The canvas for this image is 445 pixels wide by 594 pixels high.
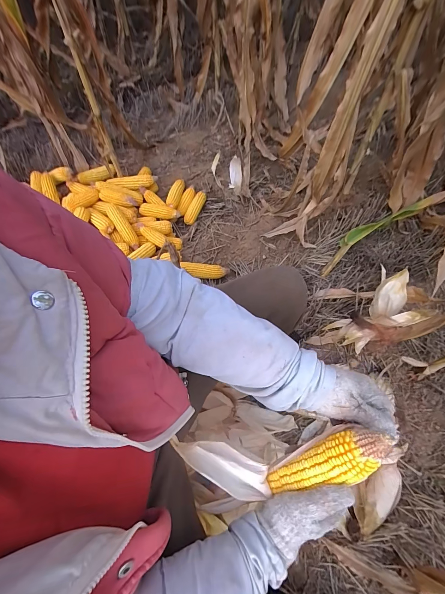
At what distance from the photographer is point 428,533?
2.156 feet

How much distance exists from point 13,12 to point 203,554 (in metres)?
1.629

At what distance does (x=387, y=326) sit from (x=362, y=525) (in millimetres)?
522

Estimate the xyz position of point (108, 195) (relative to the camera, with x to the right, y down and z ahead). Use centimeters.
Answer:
(-44.4, -38.9, 109.6)

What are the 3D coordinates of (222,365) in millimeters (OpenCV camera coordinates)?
(0, 93, 360)

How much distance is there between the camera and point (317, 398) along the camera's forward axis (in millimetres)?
339

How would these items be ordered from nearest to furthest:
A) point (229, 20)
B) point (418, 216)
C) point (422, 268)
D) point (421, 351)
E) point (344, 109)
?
point (344, 109) < point (421, 351) < point (422, 268) < point (418, 216) < point (229, 20)

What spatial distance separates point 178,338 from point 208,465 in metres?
0.181

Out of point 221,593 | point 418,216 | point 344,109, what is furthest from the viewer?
point 418,216

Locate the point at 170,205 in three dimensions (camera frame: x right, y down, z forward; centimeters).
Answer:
(-21.7, -37.5, 117.1)

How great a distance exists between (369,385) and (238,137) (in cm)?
131.1

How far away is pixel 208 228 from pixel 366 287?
2.246 ft

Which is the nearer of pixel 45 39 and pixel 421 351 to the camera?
pixel 421 351

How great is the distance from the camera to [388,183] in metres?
1.215

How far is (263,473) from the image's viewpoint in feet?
1.180

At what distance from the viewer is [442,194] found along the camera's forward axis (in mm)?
1153

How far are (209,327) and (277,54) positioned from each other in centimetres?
180.6

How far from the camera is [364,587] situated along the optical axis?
622mm

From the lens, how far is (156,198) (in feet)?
3.780

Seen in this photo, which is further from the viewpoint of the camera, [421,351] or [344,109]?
[421,351]

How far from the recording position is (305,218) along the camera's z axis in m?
1.078

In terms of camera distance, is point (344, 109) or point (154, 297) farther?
point (344, 109)

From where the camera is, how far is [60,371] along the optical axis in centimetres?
15.9
